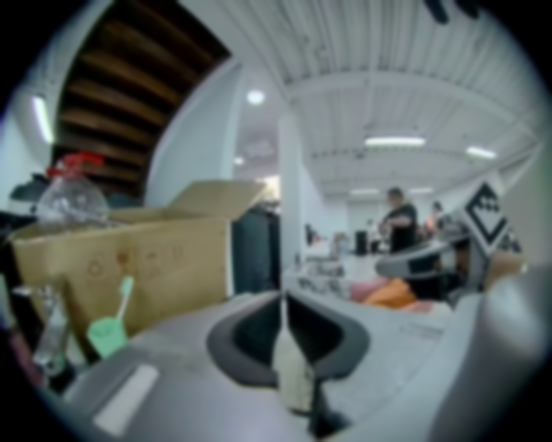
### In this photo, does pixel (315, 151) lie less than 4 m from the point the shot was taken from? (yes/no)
yes

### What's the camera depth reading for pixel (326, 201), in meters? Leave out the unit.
4.97

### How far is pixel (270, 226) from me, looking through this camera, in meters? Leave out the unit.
1.52

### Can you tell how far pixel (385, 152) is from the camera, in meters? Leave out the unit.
2.14

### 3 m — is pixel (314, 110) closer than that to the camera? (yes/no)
yes

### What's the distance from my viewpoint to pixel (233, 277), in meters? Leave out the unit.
0.90

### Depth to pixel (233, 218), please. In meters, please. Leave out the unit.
0.42

